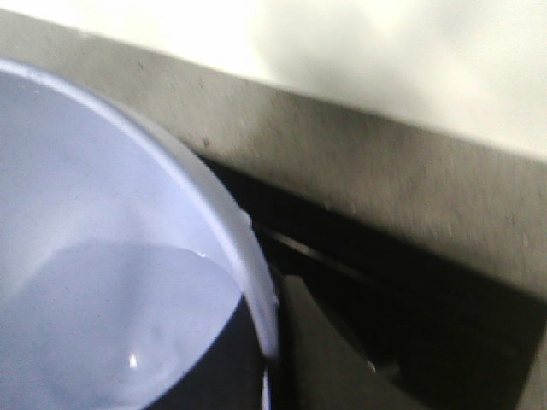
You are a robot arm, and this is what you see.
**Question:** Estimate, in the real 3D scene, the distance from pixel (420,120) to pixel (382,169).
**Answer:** About 63 millimetres apart.

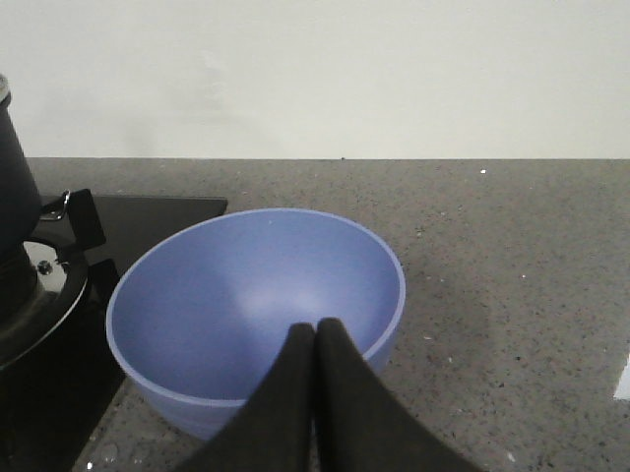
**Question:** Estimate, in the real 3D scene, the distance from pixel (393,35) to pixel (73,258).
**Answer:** About 355 millimetres apart.

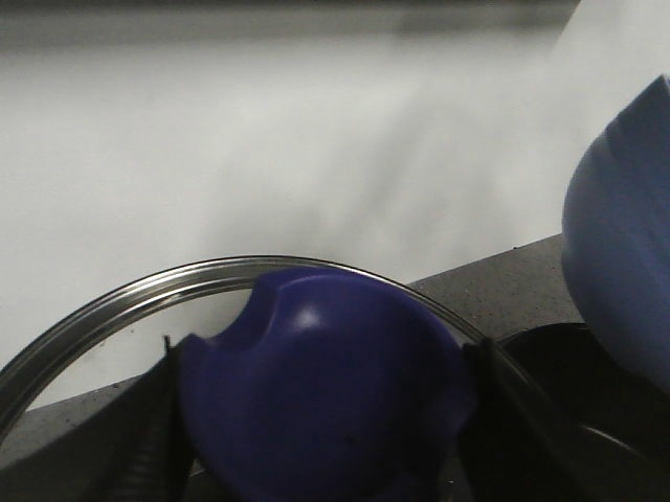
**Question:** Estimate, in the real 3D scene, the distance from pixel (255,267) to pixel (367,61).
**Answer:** About 222 millimetres apart.

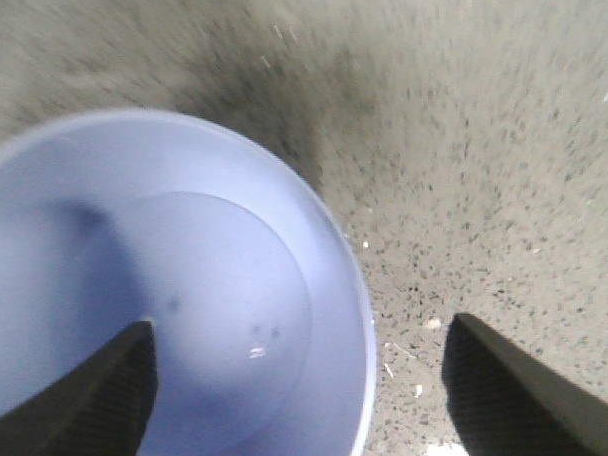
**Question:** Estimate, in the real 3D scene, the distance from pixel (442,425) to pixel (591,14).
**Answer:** About 191 millimetres apart.

